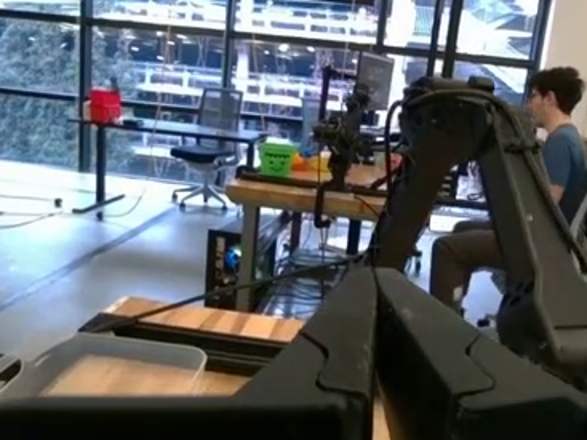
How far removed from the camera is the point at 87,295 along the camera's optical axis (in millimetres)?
2959

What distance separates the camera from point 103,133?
14.865ft

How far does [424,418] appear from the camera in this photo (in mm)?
70

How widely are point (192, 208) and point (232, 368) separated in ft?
13.994

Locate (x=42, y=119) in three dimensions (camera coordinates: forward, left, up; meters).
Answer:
(5.127, 2.411, 0.975)

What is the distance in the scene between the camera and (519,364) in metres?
0.064

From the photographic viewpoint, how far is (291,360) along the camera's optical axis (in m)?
0.067

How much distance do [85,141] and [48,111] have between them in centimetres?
46.4

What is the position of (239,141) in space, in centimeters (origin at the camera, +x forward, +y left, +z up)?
(434.4, 44.5, 65.4)

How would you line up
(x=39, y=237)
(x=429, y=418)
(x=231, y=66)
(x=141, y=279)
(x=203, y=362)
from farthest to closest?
(x=231, y=66) → (x=39, y=237) → (x=141, y=279) → (x=203, y=362) → (x=429, y=418)

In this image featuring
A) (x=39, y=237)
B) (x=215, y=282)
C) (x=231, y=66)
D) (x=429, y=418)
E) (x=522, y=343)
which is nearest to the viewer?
(x=429, y=418)

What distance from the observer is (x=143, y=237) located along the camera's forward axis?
13.034 ft

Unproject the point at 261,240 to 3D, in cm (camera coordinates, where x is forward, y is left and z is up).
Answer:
(230.1, 13.6, -9.0)

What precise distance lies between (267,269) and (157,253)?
1.342 meters

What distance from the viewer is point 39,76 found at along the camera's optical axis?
5.039m

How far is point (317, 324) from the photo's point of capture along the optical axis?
0.079m

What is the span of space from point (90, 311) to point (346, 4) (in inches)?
126.26

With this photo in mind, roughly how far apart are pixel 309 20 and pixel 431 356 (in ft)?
15.566

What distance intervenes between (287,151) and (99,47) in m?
3.489

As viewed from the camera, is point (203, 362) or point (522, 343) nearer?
point (522, 343)

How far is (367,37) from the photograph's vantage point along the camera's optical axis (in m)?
4.405

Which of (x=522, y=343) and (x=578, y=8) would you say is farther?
(x=578, y=8)

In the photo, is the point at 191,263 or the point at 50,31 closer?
the point at 191,263
